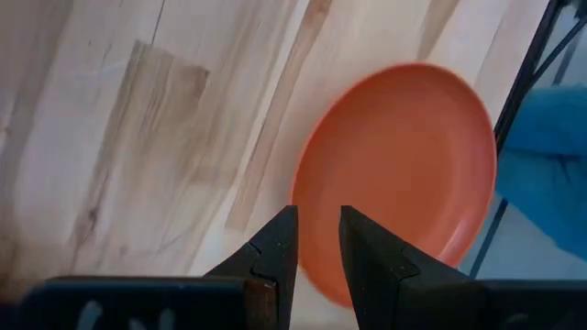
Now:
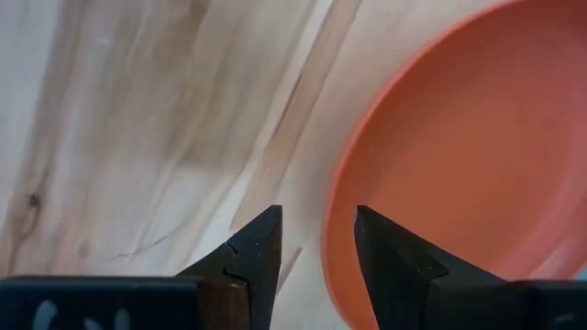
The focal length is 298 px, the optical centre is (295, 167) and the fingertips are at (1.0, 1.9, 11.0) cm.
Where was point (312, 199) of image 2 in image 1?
[280, 203]
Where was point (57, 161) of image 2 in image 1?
[109, 184]
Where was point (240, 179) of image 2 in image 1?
[230, 191]
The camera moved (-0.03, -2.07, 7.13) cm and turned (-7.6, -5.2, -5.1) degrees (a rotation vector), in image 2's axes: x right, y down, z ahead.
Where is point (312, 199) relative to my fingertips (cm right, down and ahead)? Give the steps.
Same point in image 1: (280, 203)
Lens distortion: small
Corrected for the turn = (280, 203) rotated by (7.6, 5.2, 5.1) degrees = (306, 163)
Disparity in y = 163 − 199 = -36 px
Pixels from centre = 163 − 167 = -4 px
Depth = (focal length × move down − pixels from centre × move ahead) / disparity = (298 × (-2.07) − (-4) × 7.13) / (-36) = (-616.86 − (-28.52)) / (-36) = -588.34 / (-36) = 16.3 cm
Right of the camera = (x − centre x) × depth / focal length = (312 − 295) × 16.3 / 298 = 0.9 cm
Down from the camera = (y − centre y) × depth / focal length = (199 − 167) × 16.3 / 298 = 1.8 cm
Offset = (right, down, depth) − fingertips = (0.9, 1.8, 16.3) − (1.0, 1.9, 11.0) = (-0.1, -0.1, 5.3) cm
Between the fingers? no
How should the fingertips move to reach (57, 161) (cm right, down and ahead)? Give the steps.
Same point in image 1: (109, 184)
Lens distortion: small
Corrected for the turn = (109, 184) rotated by (7.6, 5.2, 5.1) degrees = (145, 130)
Disparity in x = 145 − 57 = 88 px
Pixels from centre = 145 − 295 = -150 px
Depth = (focal length × move right − pixels from centre × move ahead) / disparity = (298 × (-0.03) − (-150) × 7.13) / 88 = (-8.94 − (-1069.5)) / 88 = 1060.56 / 88 = 12.1 cm
Right of the camera = (x − centre x) × depth / focal length = (57 − 295) × 12.1 / 298 = -9.7 cm
Down from the camera = (y − centre y) × depth / focal length = (161 − 167) × 12.1 / 298 = -0.2 cm
Offset = (right, down, depth) − fingertips = (-9.7, -0.2, 12.1) − (1.0, 1.9, 11.0) = (-10.7, -2.1, 1.1) cm
Between the fingers? no
